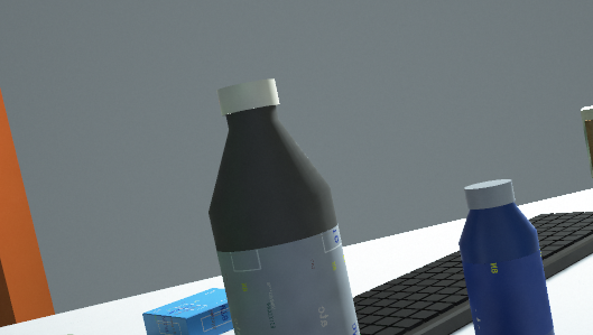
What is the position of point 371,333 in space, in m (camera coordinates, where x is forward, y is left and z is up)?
(0.500, -0.054, -0.119)

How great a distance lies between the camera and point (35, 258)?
6.494 feet

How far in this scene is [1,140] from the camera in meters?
1.912

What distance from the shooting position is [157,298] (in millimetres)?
886

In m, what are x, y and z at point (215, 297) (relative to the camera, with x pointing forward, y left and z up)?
(0.689, 0.078, -0.127)

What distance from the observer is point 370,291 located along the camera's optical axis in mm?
621

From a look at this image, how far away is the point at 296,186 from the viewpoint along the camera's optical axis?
1.120ft

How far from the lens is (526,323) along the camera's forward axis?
1.389ft

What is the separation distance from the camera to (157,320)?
668 mm

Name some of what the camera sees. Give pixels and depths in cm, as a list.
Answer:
- bottle (505,278): 42.3 cm
- box (190,318): 63.1 cm

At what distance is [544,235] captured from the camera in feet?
2.296
